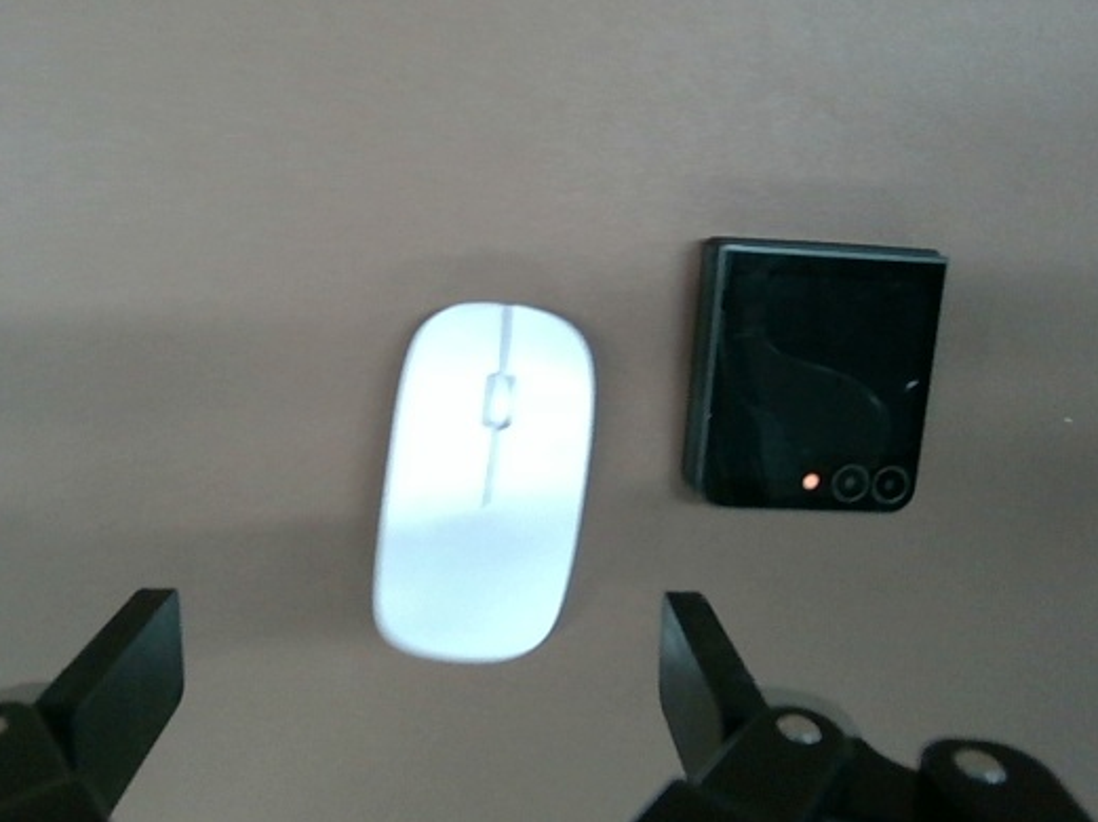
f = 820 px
Operator: How wide do my fingers need to spread to hold the phone? Tell me briefly.
Robot: I'd say 7.3 cm.
Operator: Estimate the distance that separates the phone at (x=818, y=369) and the mouse at (x=485, y=477). Tell me briefly.
Robot: My estimate is 10.7 cm.
